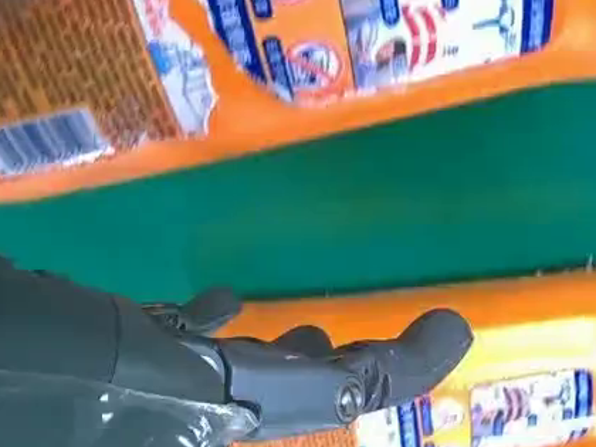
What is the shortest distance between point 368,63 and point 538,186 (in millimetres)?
134

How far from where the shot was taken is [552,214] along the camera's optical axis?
26.1 cm

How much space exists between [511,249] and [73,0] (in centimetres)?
21.1

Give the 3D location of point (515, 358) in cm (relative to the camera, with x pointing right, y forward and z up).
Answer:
(8.7, 24.5, -5.4)

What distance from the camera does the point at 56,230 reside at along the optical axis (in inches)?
10.54

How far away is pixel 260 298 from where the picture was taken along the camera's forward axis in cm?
29.3

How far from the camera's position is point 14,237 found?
0.271 m

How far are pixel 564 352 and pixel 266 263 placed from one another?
13.0cm

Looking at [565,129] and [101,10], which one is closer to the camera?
[101,10]

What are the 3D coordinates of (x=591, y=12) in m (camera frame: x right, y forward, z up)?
(0.072, 0.145, 0.052)

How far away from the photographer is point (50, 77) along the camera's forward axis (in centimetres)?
14.3

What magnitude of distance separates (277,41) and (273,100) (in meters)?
0.016

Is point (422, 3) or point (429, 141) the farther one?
point (429, 141)

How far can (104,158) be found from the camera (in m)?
0.162

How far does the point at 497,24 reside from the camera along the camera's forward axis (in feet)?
0.475

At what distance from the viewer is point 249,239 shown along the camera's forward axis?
10.61 inches

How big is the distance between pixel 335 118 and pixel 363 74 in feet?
0.057

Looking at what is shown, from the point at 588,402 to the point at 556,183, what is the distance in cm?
9.1

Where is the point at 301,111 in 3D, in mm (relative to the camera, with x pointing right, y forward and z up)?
(1, 158, 29)

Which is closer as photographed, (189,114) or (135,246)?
(189,114)

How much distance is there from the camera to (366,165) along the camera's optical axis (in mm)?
244
